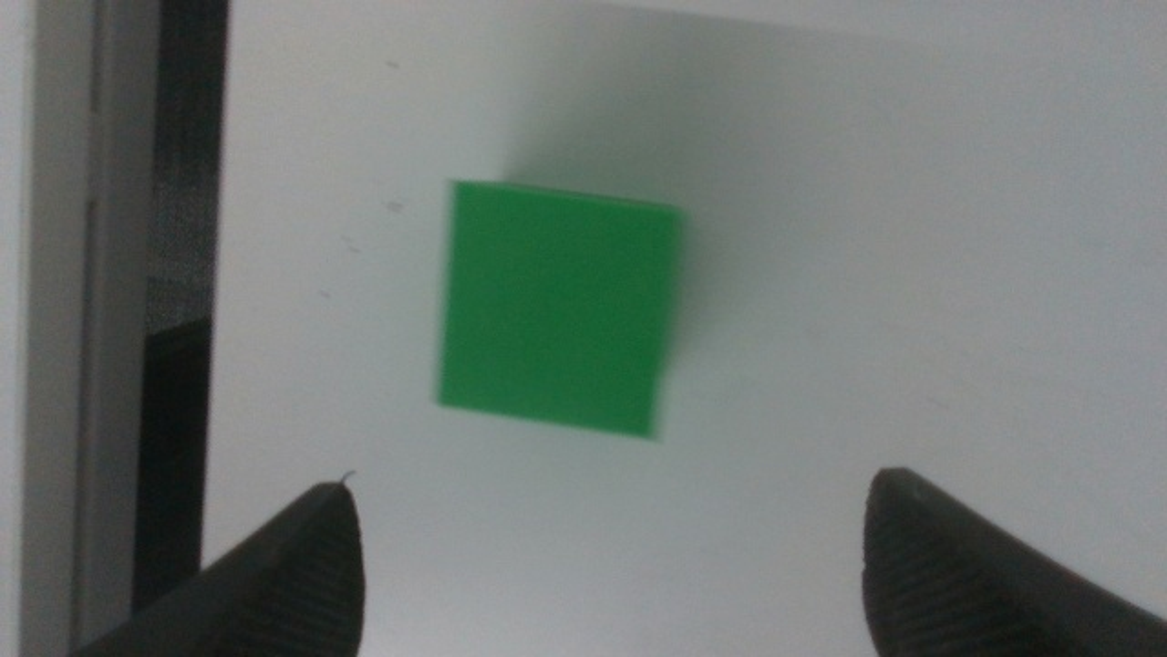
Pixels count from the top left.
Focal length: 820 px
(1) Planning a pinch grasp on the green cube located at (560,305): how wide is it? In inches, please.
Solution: 2.0 inches
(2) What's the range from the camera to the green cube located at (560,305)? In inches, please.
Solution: 7.2 inches
